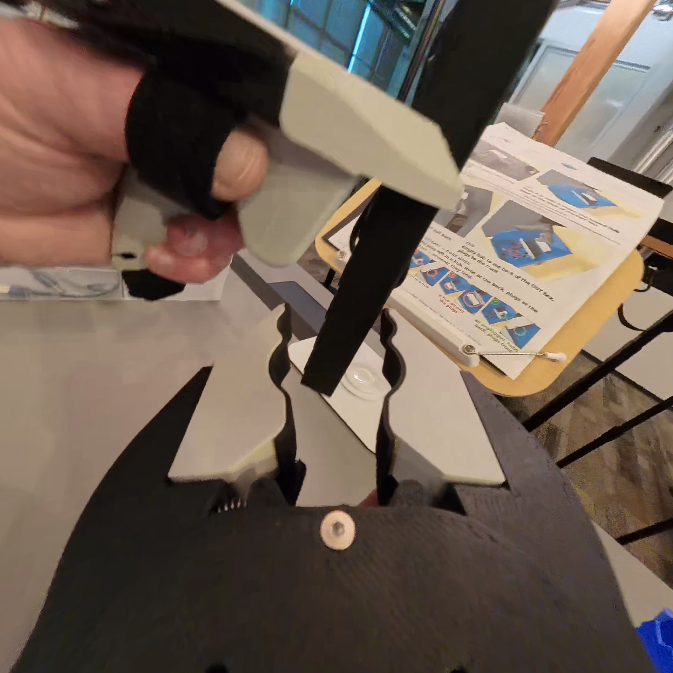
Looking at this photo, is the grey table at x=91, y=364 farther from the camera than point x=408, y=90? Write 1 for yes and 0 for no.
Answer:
0
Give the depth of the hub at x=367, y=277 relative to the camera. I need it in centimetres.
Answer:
Estimated at 11.6 cm.
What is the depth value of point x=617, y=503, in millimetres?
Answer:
Roughly 1696 mm from the viewpoint.
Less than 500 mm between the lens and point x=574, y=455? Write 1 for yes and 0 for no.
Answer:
0
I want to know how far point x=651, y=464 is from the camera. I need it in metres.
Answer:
Around 2.185 m.
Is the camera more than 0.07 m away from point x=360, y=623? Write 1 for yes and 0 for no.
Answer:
0
